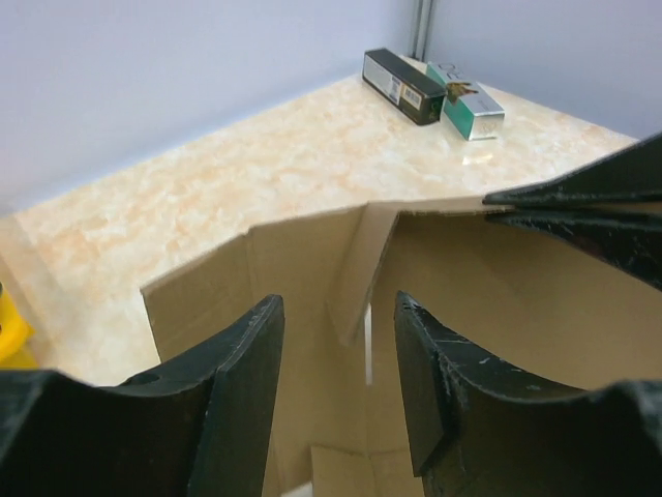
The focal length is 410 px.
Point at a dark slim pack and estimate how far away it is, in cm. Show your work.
Location: (405, 87)
Endpoints: (391, 101), (414, 68)
Size in the image = √((414 - 391)² + (101 - 68)²) = 40 px
Real size ≈ 5.9 cm
Depth = focal length × real size / size in the image = 410 × 5.9 / 40 = 60.5 cm
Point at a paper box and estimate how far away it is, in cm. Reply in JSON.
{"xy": [564, 302], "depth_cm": 23.9}
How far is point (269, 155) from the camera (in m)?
0.54
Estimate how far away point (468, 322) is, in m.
0.25
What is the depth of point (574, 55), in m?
0.64
